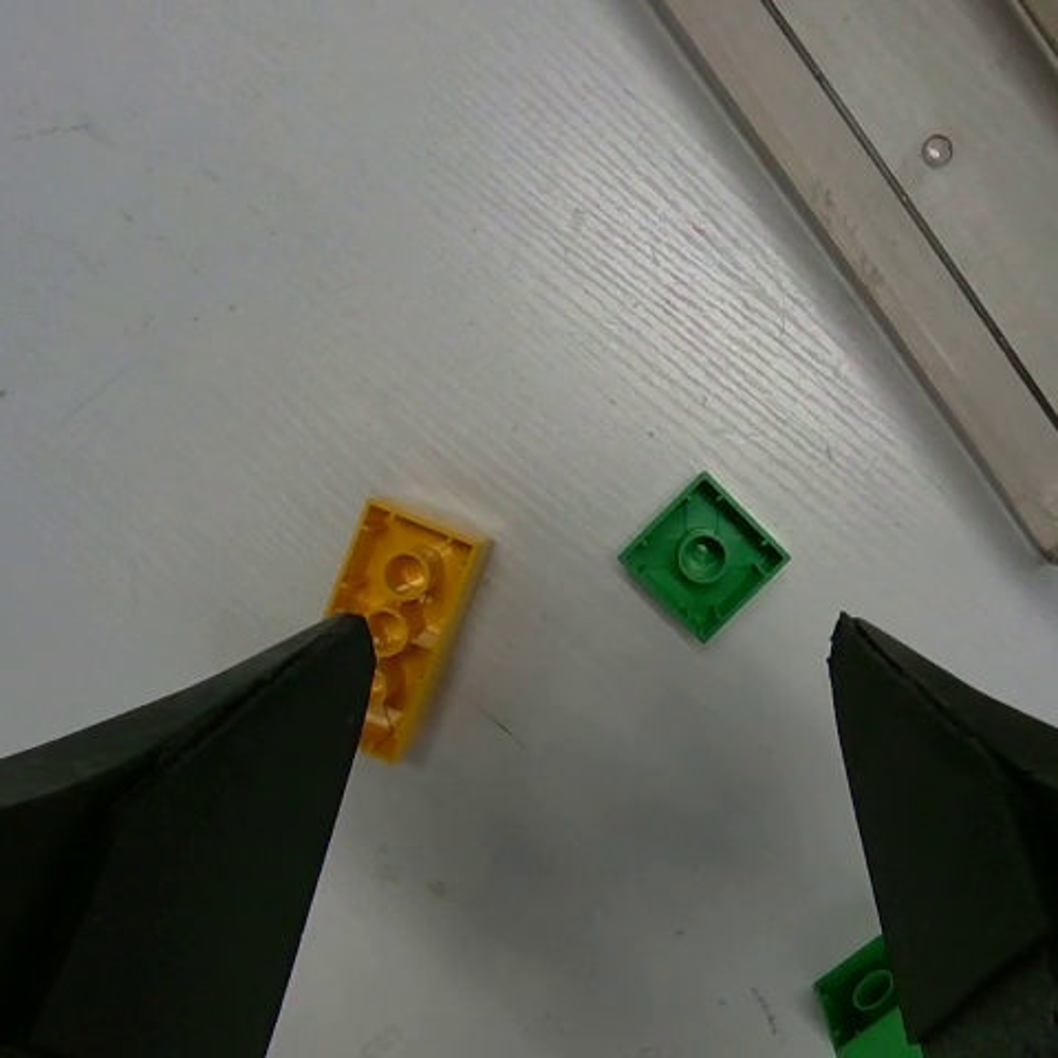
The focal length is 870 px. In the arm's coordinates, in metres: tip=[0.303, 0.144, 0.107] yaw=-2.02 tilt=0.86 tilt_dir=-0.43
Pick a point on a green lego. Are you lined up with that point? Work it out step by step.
Green lego: at (702, 556)
Where the gripper would land if it went straight down: (620, 592)
Gap right in the picture ≈ 0.023 m
Gap up in the picture ≈ 0.011 m
Picture right, in the arm's axes = (cos(yaw), sin(yaw)) = (cos(-2.02), sin(-2.02)) = (-0.434, -0.901)
Picture up, in the arm's axes = (-sin(yaw), cos(yaw)) = (0.901, -0.434)
Move = gap right · picture right + gap up · picture up = 0.023 · (-0.434, -0.901) + 0.011 · (0.901, -0.434) = (0.000, -0.025) m
New position = tip + move = (0.303, 0.144) + (0.000, -0.025) = (0.303, 0.119) m
Length of the move = √(0.000² + (-0.025)²) = 0.025 m
Lined up (within 0.02 m)? 0.025 ≥ 0.02, so no
